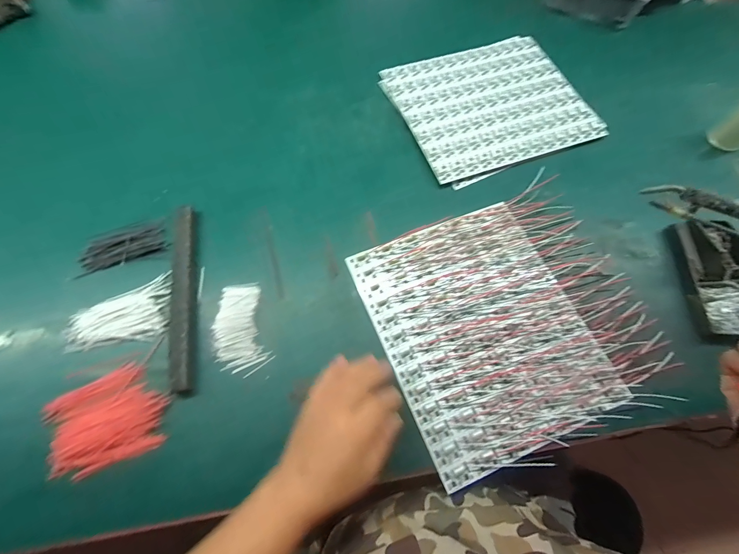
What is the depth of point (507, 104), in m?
0.562
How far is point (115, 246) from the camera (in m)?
0.449
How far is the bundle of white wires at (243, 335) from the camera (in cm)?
41.8
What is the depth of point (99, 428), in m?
0.371
